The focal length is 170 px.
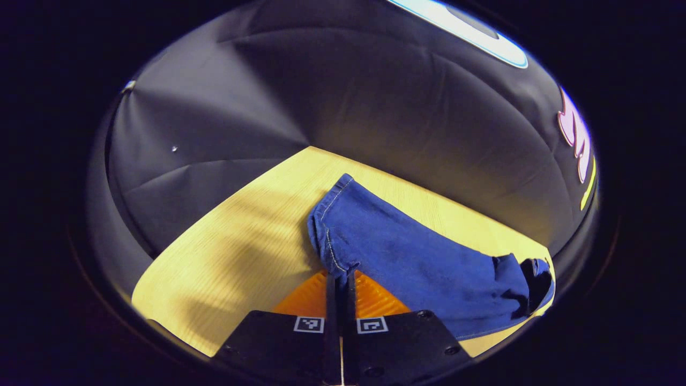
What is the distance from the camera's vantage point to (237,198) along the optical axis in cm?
19.3

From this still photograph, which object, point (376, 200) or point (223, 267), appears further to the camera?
point (376, 200)

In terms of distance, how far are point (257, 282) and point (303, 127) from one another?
0.974 ft

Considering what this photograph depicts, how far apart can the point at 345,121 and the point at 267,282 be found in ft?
0.92

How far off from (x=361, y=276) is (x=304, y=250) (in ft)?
0.23

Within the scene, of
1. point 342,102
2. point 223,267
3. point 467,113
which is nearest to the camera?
point 223,267

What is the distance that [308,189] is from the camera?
241 mm

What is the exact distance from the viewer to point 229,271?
0.401 feet

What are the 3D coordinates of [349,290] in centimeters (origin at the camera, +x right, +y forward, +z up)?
(0.5, 9.8, -7.1)

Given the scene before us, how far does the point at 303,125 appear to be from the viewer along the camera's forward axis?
0.29m

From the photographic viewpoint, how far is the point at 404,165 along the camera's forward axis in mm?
299

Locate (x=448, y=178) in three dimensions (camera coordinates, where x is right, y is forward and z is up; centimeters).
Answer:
(20.2, 28.0, 3.9)

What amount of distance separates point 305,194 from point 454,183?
0.900 ft

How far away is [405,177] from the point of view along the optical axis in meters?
0.32

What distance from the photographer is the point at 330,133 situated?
296 millimetres

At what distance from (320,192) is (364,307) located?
18.7 cm

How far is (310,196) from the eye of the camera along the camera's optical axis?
23.0 cm

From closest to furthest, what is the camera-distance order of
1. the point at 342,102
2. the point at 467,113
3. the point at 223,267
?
the point at 223,267 → the point at 467,113 → the point at 342,102

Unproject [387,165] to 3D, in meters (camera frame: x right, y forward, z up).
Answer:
(0.087, 0.314, 0.067)

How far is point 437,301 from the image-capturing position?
12.9cm

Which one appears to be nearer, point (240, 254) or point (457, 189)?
point (240, 254)

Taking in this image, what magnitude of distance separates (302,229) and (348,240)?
0.05 m

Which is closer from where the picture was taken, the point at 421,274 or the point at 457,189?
the point at 421,274
